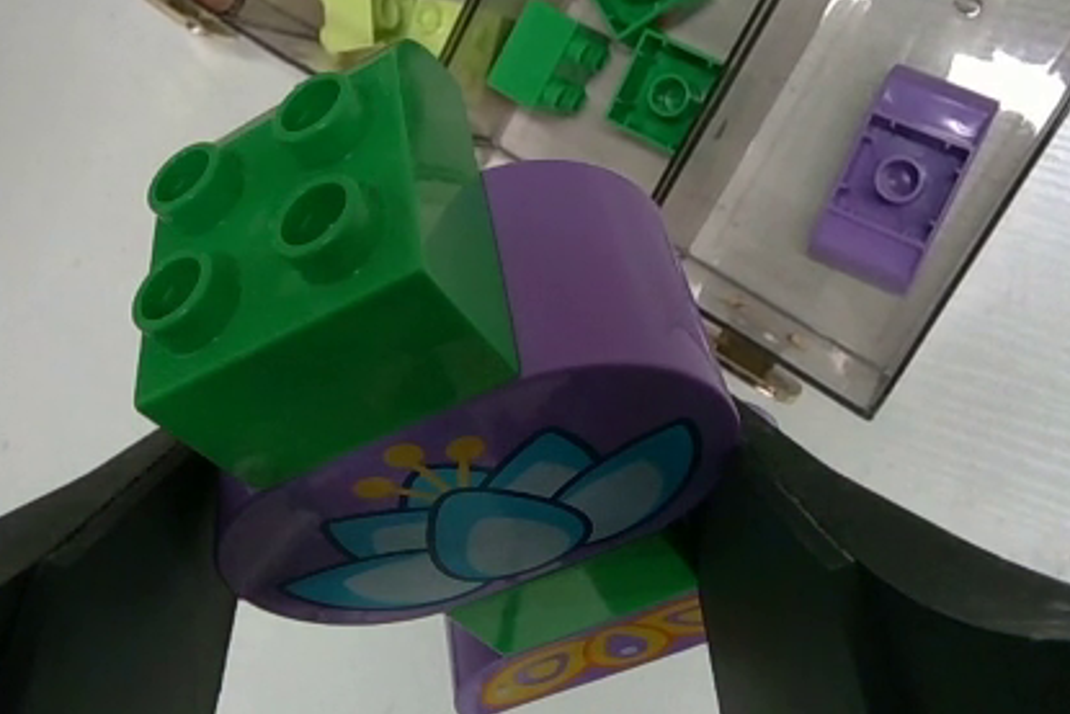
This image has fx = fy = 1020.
Suppose a caption reads 'the purple brick located at x=924, y=130 appears on the right side of the green brick located at x=323, y=308'. Is the caption correct? Answer: yes
To start with the leftmost of the two items in the image, which should the arm pick up, the green brick located at x=323, y=308 or the purple brick located at x=924, y=130? Answer: the green brick
Were the two exactly the same model, which would appear bigger in this gripper's view, the purple brick located at x=924, y=130 or the green brick located at x=323, y=308? Answer: the green brick
Which direction should the purple brick located at x=924, y=130 be pushed, toward the camera or away from the camera, so it ends up the same distance from the lens as the green brick located at x=323, y=308? Answer: toward the camera
